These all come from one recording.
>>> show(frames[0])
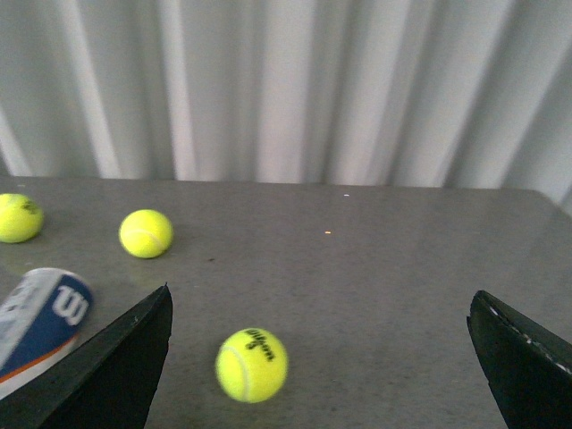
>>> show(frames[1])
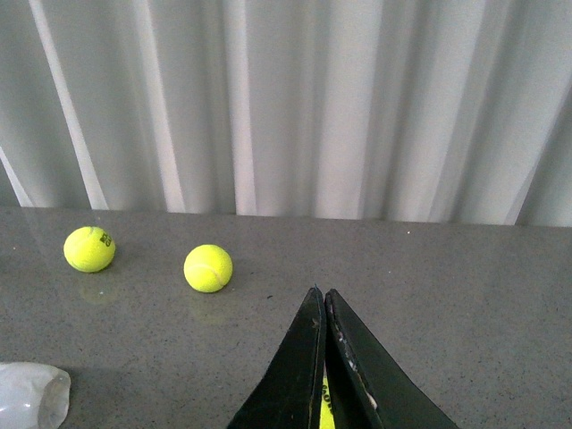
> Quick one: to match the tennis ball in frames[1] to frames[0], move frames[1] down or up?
down
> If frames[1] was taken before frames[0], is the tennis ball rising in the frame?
no
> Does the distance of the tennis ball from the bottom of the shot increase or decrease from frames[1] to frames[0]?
decrease
